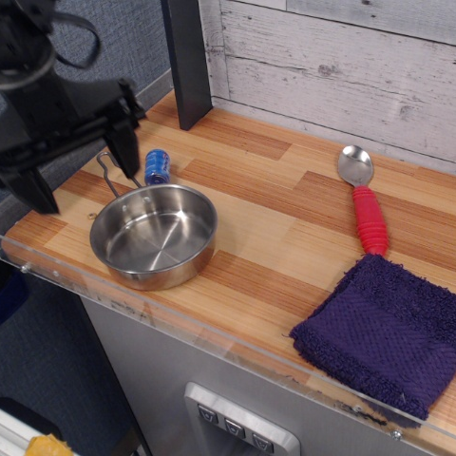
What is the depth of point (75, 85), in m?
0.338
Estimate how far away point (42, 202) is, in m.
0.354
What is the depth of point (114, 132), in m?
0.342
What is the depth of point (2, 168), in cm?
32.8
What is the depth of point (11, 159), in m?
0.329
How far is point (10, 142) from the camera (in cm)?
31.9
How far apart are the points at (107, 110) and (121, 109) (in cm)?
0.8
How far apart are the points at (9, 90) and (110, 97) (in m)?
0.061
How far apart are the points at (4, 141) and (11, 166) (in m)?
0.016
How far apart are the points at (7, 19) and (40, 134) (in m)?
0.074
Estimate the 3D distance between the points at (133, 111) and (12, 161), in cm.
7.4
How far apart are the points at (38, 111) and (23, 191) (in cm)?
5.6
